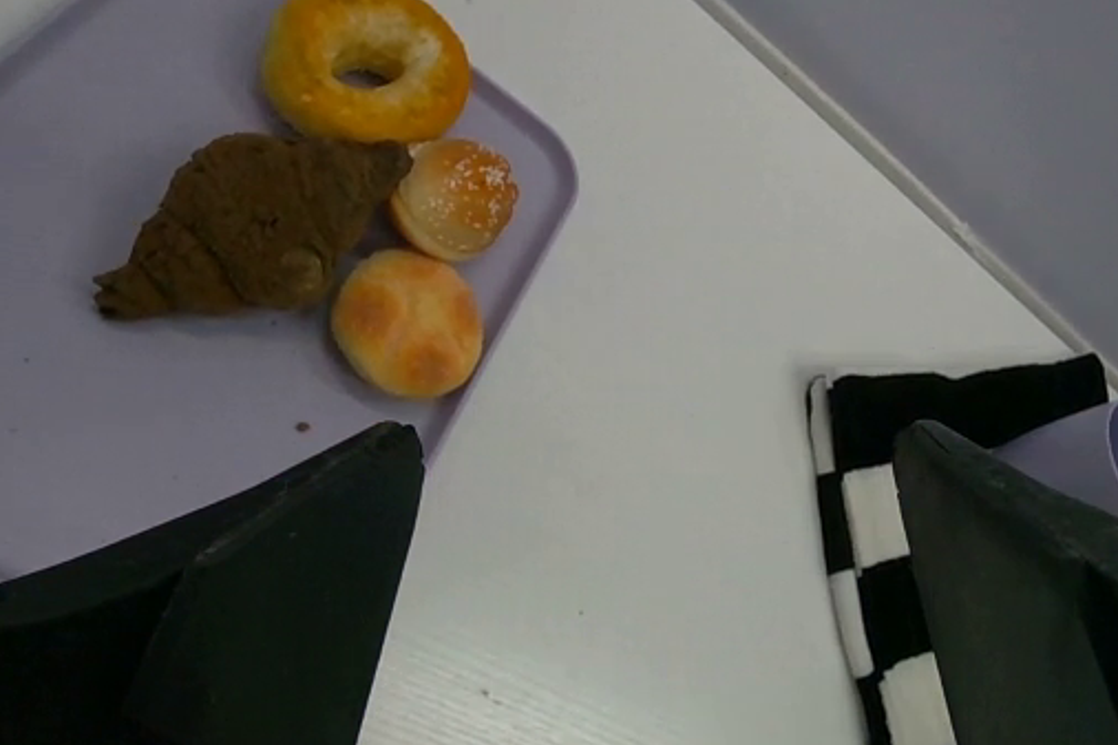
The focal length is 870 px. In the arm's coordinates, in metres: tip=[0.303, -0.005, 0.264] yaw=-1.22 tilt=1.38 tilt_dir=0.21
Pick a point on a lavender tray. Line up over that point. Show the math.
Lavender tray: pixel (118, 429)
Spot straight below the gripper: (294, 609)
Offset right in the picture ≈ -0.074 m
Offset up in the picture ≈ 0.057 m
Picture right, in the arm's axes = (cos(yaw), sin(yaw)) = (cos(-1.22), sin(-1.22)) = (0.344, -0.939)
Picture up, in the arm's axes = (-sin(yaw), cos(yaw)) = (0.939, 0.344)
Move = offset right × picture right + offset up × picture up = -0.074 × (0.344, -0.939) + 0.057 × (0.939, 0.344) = (0.028, 0.089) m
New position = tip + move = (0.303, -0.005) + (0.028, 0.089) = (0.331, 0.084) m
Distance to move = √(0.028² + 0.089²) = 0.093 m
Lined up before the move (within 0.02 m)? 0.093 ≥ 0.02, so no
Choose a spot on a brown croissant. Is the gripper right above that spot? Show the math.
Brown croissant: pixel (255, 222)
Spot straight below the gripper: (294, 609)
Offset right in the picture ≈ -0.050 m
Offset up in the picture ≈ 0.131 m
Picture right, in the arm's axes = (cos(yaw), sin(yaw)) = (cos(-1.22), sin(-1.22)) = (0.344, -0.939)
Picture up, in the arm's axes = (-sin(yaw), cos(yaw)) = (0.939, 0.344)
Move = offset right × picture right + offset up × picture up = -0.050 × (0.344, -0.939) + 0.131 × (0.939, 0.344) = (0.106, 0.092) m
New position = tip + move = (0.303, -0.005) + (0.106, 0.092) = (0.409, 0.087) m
Distance to move = √(0.106² + 0.092²) = 0.140 m
Lined up (within 0.02 m)? 0.140 ≥ 0.02, so no
